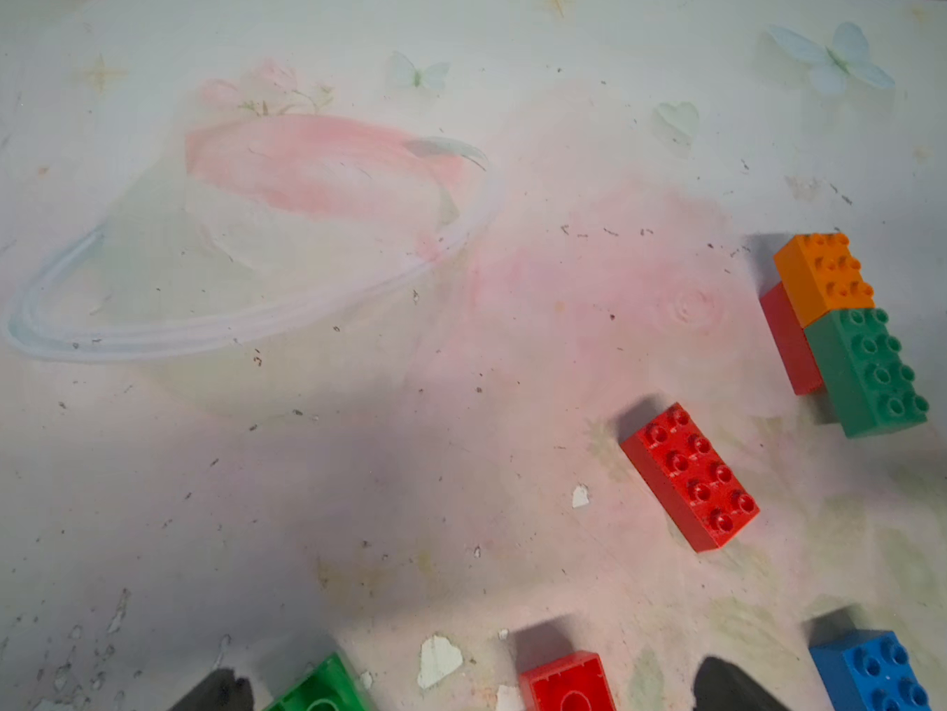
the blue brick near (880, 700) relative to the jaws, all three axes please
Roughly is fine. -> right 18 cm, down 11 cm, forward 7 cm
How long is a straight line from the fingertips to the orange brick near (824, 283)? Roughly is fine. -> about 28 cm
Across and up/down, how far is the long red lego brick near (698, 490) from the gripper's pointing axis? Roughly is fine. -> right 11 cm, down 5 cm
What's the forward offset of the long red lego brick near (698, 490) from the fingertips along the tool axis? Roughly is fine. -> about 12 cm
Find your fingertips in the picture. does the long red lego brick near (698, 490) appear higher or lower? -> higher
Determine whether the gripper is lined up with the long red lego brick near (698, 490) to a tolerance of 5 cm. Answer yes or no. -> no
